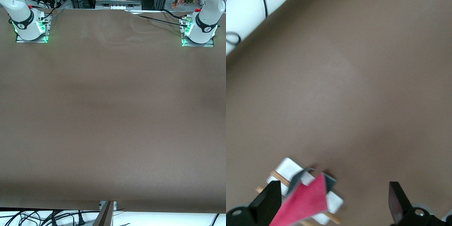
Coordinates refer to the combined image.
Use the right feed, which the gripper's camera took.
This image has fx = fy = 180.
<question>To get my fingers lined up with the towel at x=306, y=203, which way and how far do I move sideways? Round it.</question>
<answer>Something like 4 inches left.</answer>
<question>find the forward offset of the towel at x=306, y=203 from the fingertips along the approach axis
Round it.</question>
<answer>Roughly 13 inches.</answer>
